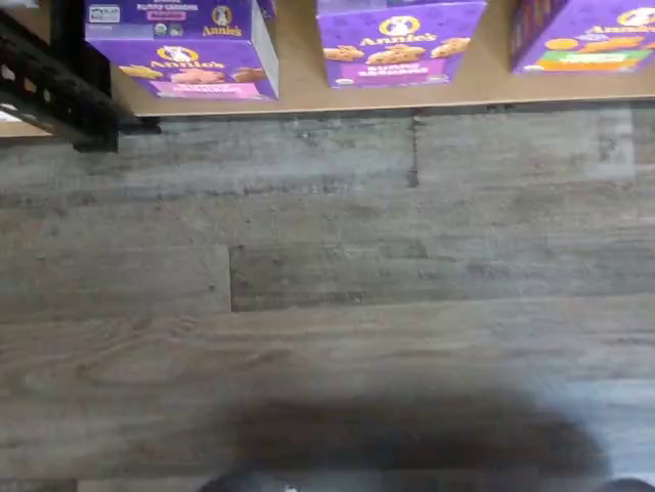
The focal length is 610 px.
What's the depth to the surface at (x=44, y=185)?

Close to 0.787 m.

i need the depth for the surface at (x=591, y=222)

I'd say 0.756 m.

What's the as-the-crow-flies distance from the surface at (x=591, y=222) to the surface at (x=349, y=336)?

Best guess: 0.325 m.

